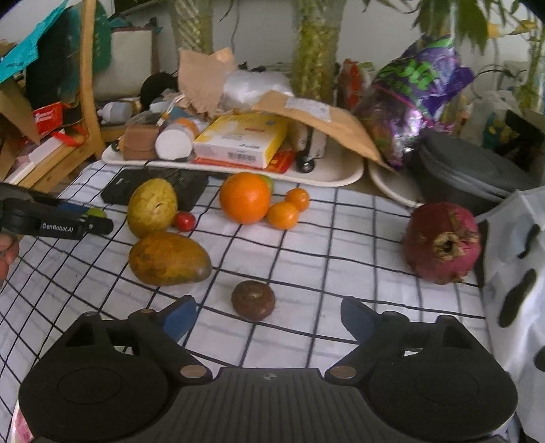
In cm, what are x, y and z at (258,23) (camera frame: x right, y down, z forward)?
(-4.3, -77.0, 68.0)

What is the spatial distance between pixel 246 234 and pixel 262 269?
0.046 meters

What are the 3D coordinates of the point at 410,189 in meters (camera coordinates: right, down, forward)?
(0.179, -0.061, 0.287)

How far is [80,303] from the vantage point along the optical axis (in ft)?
0.634

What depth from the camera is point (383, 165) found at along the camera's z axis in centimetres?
28.9

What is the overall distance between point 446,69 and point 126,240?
450 mm

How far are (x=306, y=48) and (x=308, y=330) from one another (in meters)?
0.394

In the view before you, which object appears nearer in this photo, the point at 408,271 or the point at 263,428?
the point at 263,428

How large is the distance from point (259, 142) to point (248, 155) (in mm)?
23

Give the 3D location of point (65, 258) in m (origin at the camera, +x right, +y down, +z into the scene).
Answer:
(-0.241, 0.025, 0.229)

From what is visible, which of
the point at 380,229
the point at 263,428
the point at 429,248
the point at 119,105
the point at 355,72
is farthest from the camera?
the point at 119,105

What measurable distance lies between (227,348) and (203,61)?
40.7 centimetres

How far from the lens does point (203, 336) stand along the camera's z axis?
18.3 centimetres

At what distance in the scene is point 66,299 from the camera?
0.194m

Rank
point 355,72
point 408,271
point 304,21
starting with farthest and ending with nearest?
point 355,72, point 304,21, point 408,271

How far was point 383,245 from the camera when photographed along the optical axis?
24.3cm

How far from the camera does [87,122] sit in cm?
59.4

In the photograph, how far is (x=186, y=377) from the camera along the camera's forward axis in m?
0.054

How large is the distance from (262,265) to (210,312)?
6.3 centimetres

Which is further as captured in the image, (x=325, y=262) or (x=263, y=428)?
(x=325, y=262)

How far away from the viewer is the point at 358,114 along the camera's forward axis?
34.0 centimetres

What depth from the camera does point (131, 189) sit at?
29.4 centimetres
